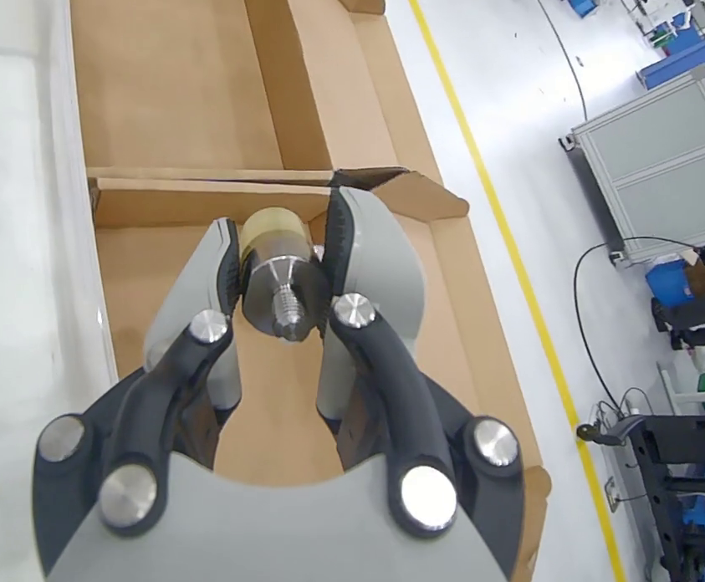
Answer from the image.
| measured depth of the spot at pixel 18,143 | 0.253 m |
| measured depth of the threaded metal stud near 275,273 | 0.108 m |
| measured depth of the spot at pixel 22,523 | 0.234 m |
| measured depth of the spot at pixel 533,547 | 0.400 m |
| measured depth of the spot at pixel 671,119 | 2.357 m |
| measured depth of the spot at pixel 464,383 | 0.513 m |
